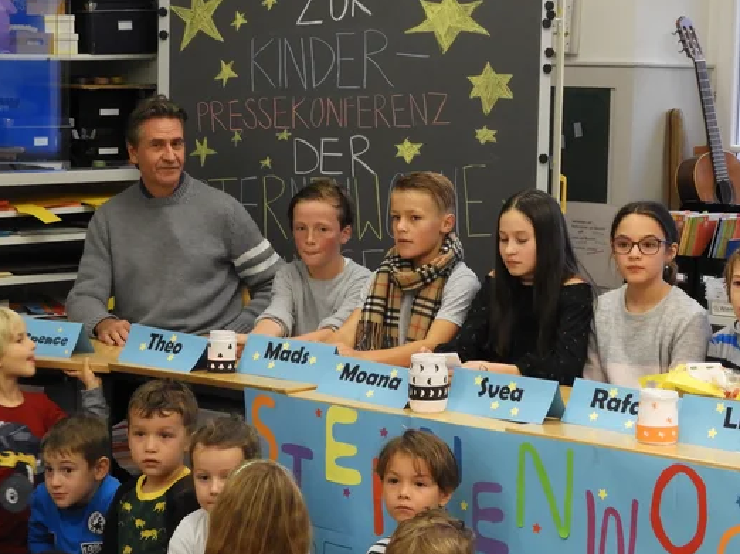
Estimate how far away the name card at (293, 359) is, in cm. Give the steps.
Edge pixels: (243, 352), (332, 366)
True size ≈ 20.6 cm
Size in pixels = √((332 - 243)² + (366 - 352)²) = 90 px
Focal length ≈ 1540 px
Distance from the camera = focal length · true size / size in pixels = 1540 · 20.6 / 90 = 352.5 cm
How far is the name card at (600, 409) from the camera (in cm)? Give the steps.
Edge pixels: (567, 401), (637, 414)
True size ≈ 13.7 cm
Size in pixels = √((637 - 567)² + (414 - 401)²) = 71 px
Distance from the camera = focal length · true size / size in pixels = 1540 · 13.7 / 71 = 297.2 cm
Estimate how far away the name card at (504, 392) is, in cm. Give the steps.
Edge pixels: (449, 389), (563, 406)
True size ≈ 23.1 cm
Size in pixels = √((563 - 449)² + (406 - 389)²) = 115 px
Distance from the camera = focal length · true size / size in pixels = 1540 · 23.1 / 115 = 309.3 cm
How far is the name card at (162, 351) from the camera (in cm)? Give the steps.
Edge pixels: (125, 343), (202, 355)
True size ≈ 18.9 cm
Size in pixels = √((202 - 125)² + (355 - 343)²) = 78 px
Distance from the camera = focal length · true size / size in pixels = 1540 · 18.9 / 78 = 373.2 cm
